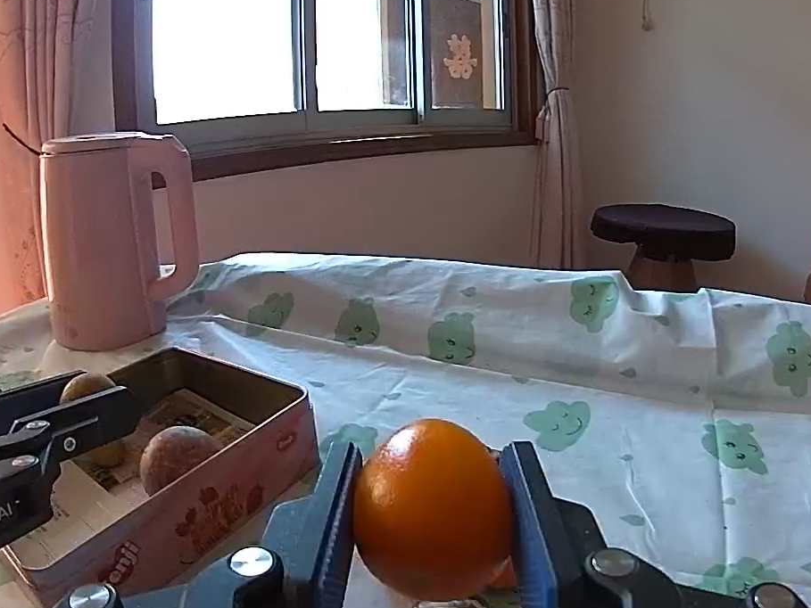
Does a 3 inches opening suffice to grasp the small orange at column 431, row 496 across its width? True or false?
true
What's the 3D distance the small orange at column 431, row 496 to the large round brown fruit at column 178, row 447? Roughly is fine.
Just about 8 inches.
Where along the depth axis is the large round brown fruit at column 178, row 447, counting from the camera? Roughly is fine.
10 inches or so.
